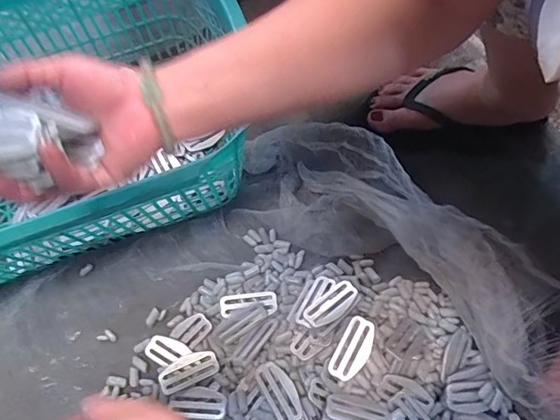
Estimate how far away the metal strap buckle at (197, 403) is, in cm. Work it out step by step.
Opposite edges: (168, 403), (226, 403)
Actual size ≈ 5.7 cm
Apparent size = 226 - 168 = 58 px
Focal length ≈ 430 px
Depth = focal length * actual size / apparent size = 430 * 5.7 / 58 = 42.3 cm
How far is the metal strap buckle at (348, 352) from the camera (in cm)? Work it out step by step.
Opposite edges: (368, 320), (338, 379)
Actual size ≈ 6.3 cm
Apparent size = sqrt((368 - 338)^2 + (379 - 320)^2) = 66 px
Depth = focal length * actual size / apparent size = 430 * 6.3 / 66 = 41.0 cm
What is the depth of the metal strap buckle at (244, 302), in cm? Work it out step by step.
Opposite edges: (219, 307), (277, 301)
Actual size ≈ 6.2 cm
Apparent size = sqrt((277 - 219)^2 + (307 - 301)^2) = 58 px
Depth = focal length * actual size / apparent size = 430 * 6.2 / 58 = 46.0 cm
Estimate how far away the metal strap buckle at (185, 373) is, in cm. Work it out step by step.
Opposite edges: (159, 385), (216, 357)
Actual size ≈ 6.4 cm
Apparent size = sqrt((216 - 159)^2 + (385 - 357)^2) = 64 px
Depth = focal length * actual size / apparent size = 430 * 6.4 / 64 = 43.0 cm
